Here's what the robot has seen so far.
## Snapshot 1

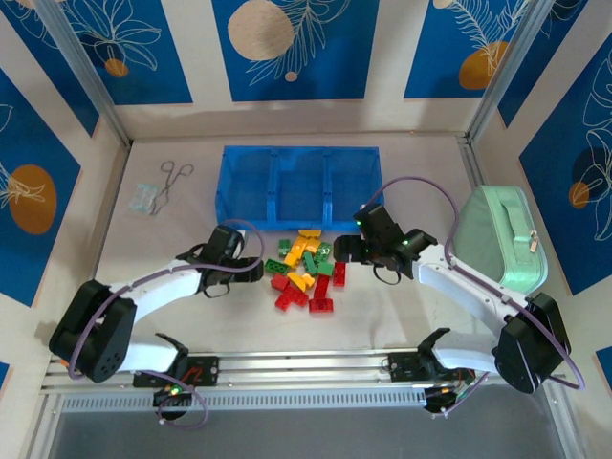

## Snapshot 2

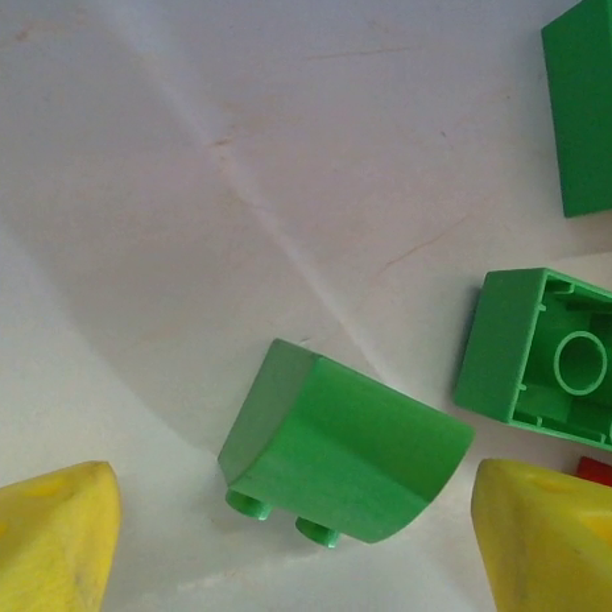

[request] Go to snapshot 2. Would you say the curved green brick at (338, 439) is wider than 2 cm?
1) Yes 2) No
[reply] 1
